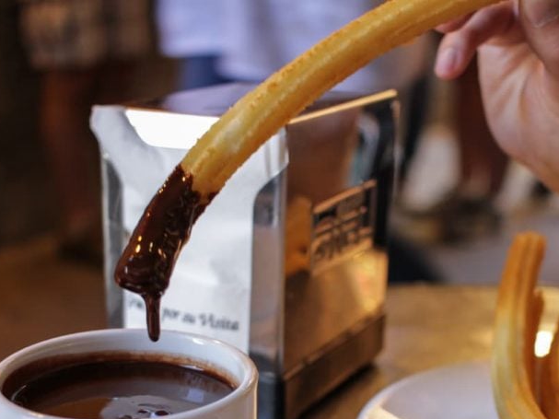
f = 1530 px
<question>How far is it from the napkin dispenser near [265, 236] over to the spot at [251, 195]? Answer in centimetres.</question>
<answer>Close to 1.7 centimetres.</answer>
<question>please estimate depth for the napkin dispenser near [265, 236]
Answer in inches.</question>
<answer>Looks like 23.1 inches.</answer>
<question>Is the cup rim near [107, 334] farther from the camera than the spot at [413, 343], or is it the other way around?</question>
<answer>The spot at [413, 343] lies farther out.</answer>
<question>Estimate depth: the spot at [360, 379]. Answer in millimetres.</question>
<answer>Depth: 680 millimetres.</answer>
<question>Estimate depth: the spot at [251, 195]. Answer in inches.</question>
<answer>It's 22.9 inches away.</answer>
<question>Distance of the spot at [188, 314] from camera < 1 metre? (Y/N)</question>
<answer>Y</answer>
